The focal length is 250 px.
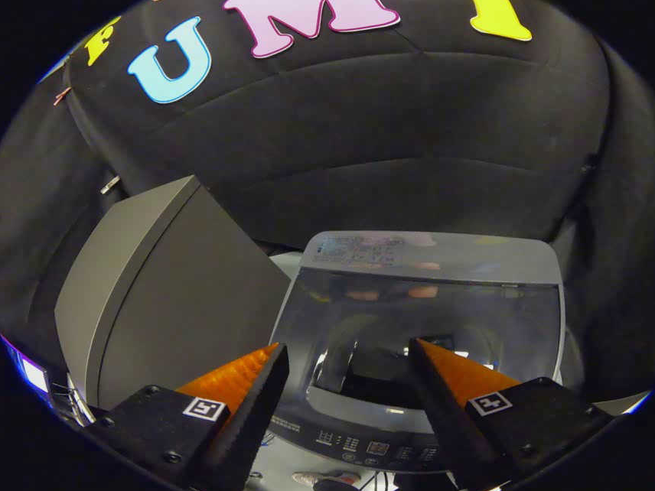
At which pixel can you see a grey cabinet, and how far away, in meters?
(166,298), 0.215 meters

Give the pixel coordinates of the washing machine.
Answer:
(422, 329)

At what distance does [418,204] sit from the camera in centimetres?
73.7

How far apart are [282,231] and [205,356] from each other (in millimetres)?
806

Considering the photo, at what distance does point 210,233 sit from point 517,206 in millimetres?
823

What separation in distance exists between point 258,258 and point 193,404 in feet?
0.92

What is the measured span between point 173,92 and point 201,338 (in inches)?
29.76

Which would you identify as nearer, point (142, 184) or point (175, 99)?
point (175, 99)

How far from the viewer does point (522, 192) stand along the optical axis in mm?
568

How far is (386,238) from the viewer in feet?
1.10

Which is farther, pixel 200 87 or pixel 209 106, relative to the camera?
pixel 209 106

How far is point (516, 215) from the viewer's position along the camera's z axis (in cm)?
65.4

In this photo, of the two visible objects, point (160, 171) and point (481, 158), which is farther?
point (160, 171)

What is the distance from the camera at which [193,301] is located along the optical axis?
0.24 metres

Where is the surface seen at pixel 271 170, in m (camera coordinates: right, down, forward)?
(-0.179, -0.269, 0.741)

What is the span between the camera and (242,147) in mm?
676

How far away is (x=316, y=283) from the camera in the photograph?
0.35m

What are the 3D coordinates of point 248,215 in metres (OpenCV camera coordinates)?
(-0.321, -0.139, 0.972)

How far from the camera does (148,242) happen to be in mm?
199
